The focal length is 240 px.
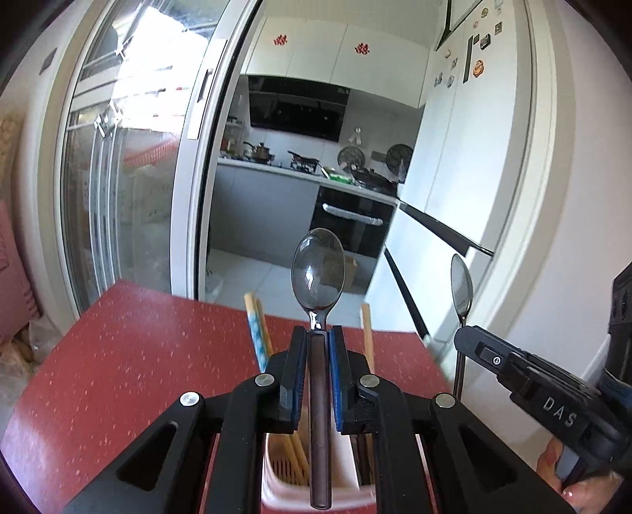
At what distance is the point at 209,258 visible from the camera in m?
1.827

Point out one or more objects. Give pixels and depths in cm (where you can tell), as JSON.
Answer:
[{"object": "spoon", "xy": [318, 273], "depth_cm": 12.5}, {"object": "red speckled table", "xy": [130, 356], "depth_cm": 28.9}, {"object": "pale pink utensil holder", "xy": [277, 471]}, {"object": "white fridge", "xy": [454, 178], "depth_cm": 65.8}, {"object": "sliding glass door", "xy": [130, 158]}]

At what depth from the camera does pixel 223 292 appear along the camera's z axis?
4.878ft

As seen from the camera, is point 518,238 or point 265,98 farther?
point 265,98

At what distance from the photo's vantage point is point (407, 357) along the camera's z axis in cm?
47.8

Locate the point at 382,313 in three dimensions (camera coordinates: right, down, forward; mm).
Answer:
(299, 202, 1103)

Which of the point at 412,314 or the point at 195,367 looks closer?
the point at 195,367

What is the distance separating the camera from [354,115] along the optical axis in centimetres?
190.4

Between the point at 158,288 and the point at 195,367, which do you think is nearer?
the point at 195,367

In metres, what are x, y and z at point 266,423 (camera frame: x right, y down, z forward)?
(-0.017, 0.049, 0.066)

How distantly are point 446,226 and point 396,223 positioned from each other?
579 mm

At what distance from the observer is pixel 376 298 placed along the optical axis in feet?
4.198

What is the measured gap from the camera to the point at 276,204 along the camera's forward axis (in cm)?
180.9

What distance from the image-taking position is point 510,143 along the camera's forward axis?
376 millimetres

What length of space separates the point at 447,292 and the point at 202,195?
632mm

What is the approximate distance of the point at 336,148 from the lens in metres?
2.058

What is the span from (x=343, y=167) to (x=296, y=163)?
0.468 m

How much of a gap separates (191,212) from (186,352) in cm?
26.5
